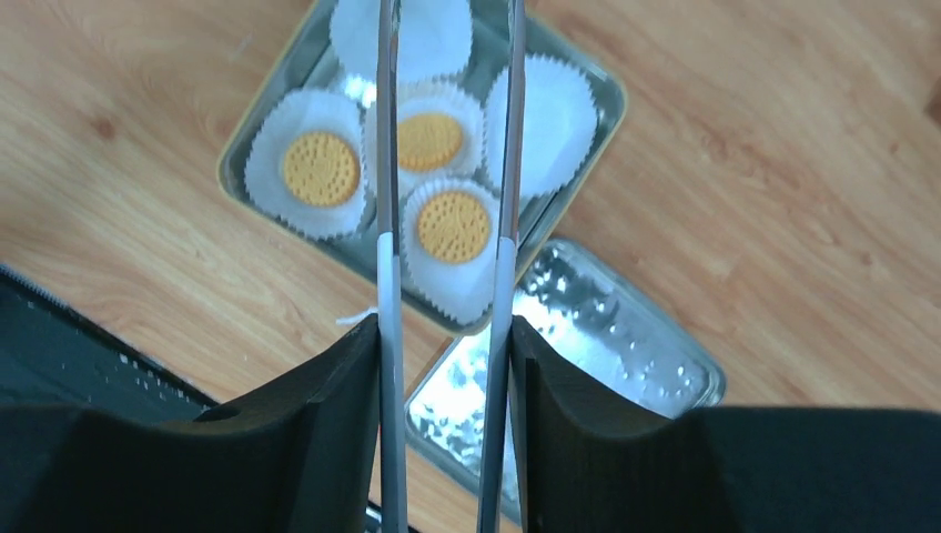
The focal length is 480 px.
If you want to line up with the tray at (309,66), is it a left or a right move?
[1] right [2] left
2
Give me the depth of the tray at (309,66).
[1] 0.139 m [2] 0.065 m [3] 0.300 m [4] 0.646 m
3
